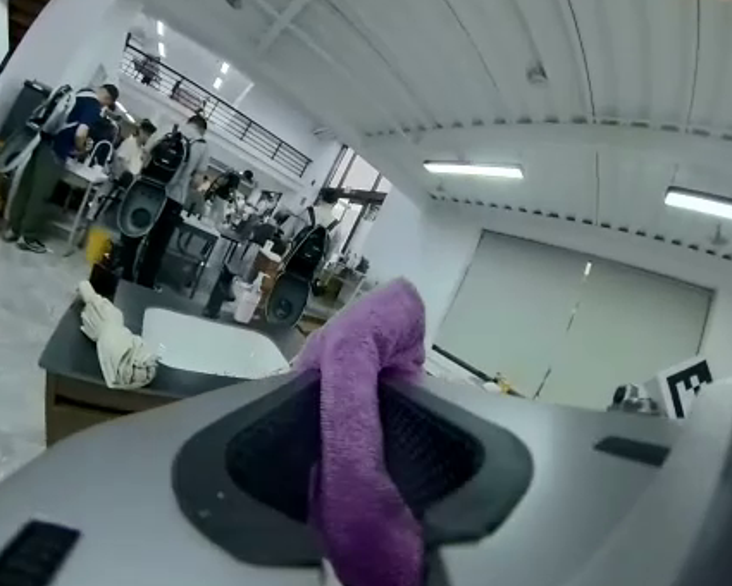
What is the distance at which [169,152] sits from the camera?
1.437 meters

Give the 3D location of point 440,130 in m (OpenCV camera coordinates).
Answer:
(0.872, -1.783, 2.530)

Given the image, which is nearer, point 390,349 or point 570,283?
point 390,349

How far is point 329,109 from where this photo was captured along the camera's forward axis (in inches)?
110.47

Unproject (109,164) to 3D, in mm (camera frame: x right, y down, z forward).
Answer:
(-2745, -1268, 1798)

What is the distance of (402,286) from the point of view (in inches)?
4.39

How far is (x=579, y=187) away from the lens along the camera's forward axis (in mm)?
2328

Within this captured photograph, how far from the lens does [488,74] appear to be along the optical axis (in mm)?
1517

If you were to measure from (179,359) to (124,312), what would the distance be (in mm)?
214

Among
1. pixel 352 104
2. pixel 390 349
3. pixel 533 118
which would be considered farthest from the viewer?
pixel 352 104

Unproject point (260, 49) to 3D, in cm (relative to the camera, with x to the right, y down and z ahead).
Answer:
(-105.6, -250.3, 184.5)

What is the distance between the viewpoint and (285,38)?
1.758 meters

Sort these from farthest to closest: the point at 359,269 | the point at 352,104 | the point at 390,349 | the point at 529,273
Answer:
the point at 359,269 → the point at 529,273 → the point at 352,104 → the point at 390,349

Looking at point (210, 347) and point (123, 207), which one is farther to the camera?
point (123, 207)

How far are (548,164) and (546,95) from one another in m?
0.980

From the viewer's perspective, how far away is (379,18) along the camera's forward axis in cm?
130.6

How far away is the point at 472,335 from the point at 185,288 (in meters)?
3.974

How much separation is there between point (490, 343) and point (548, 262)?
1.435 metres

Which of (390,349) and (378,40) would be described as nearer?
(390,349)

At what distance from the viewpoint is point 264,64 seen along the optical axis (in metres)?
2.071

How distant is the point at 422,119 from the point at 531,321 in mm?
3013

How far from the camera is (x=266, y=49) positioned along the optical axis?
183.9 cm

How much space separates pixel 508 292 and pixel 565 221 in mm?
1310
